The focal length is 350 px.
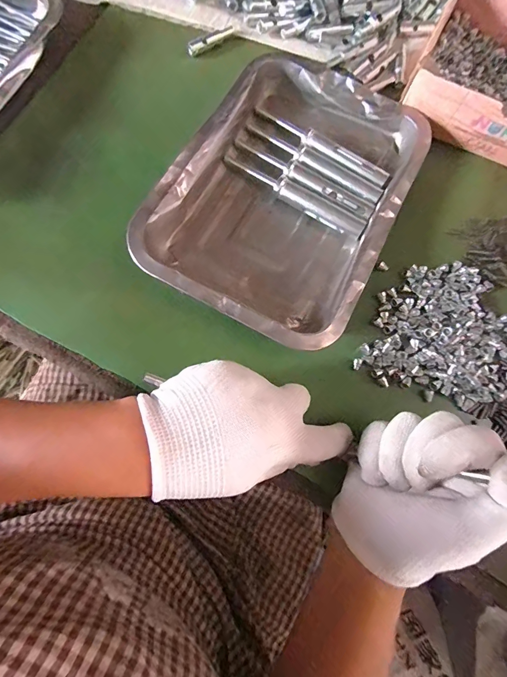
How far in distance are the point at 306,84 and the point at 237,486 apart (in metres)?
0.358

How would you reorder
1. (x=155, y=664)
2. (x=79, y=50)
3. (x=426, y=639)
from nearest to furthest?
(x=155, y=664), (x=79, y=50), (x=426, y=639)

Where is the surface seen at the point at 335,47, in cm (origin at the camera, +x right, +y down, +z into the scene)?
(8.5, -30.3, 36.9)

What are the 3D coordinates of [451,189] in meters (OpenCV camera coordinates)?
(0.184, -0.138, 0.329)

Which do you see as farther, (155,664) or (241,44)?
(241,44)

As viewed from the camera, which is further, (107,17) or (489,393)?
(107,17)

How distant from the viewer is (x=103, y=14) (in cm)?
38.1

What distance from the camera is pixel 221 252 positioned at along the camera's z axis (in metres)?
0.311

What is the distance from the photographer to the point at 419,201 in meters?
0.327

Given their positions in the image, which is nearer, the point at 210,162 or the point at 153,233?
the point at 153,233

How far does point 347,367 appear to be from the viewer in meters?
0.297

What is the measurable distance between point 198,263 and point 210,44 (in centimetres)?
24.3

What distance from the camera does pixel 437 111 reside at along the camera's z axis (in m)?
0.319

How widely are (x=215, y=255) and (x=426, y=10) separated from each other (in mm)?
353

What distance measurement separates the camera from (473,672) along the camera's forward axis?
0.403m

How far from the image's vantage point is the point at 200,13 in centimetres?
38.1

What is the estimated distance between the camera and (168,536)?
335 millimetres

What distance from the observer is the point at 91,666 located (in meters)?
0.177

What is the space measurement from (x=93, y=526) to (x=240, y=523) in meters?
0.145

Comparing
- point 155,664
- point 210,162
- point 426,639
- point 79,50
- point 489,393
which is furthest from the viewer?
point 426,639

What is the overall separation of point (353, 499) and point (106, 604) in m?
0.170

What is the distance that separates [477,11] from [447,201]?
0.630 ft

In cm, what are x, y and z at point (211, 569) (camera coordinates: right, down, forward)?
(-4.1, 23.0, 35.3)
